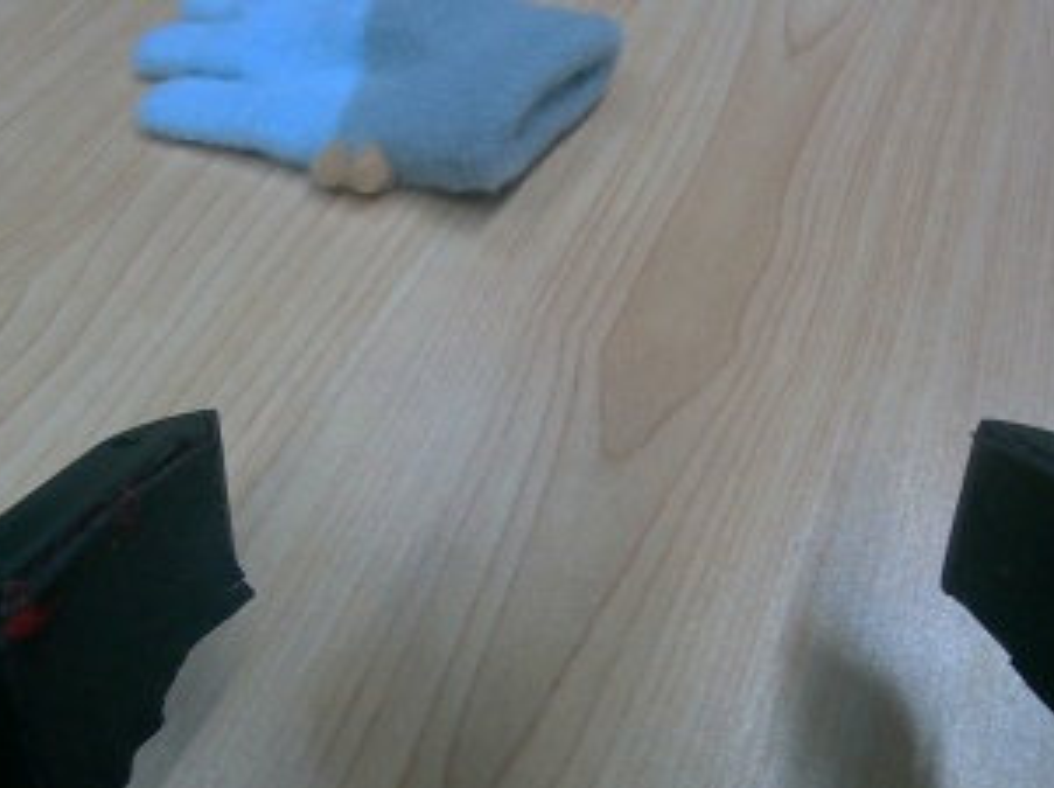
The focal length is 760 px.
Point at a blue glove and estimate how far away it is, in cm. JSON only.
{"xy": [390, 89], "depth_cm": 16.9}
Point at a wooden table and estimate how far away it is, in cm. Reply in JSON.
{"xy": [758, 264], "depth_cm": 15.1}
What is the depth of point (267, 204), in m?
0.172
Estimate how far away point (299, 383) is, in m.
0.142
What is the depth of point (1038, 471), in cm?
7.5
